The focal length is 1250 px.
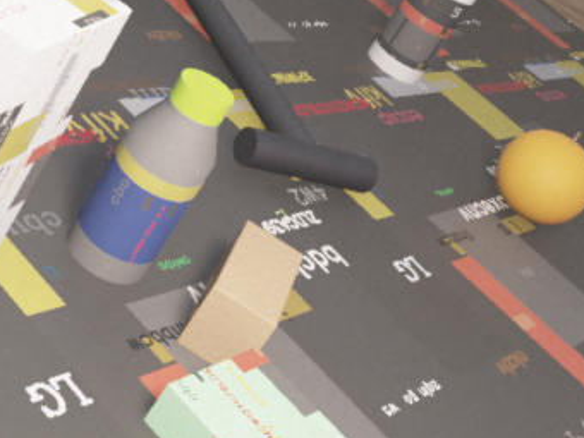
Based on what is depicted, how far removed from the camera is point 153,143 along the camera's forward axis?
62.2 cm

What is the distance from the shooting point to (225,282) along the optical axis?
2.101ft

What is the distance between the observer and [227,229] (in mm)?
771

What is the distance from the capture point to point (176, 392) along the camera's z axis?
22.67 inches

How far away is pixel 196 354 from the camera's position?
65.1 cm

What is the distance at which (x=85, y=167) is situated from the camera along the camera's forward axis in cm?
73.6
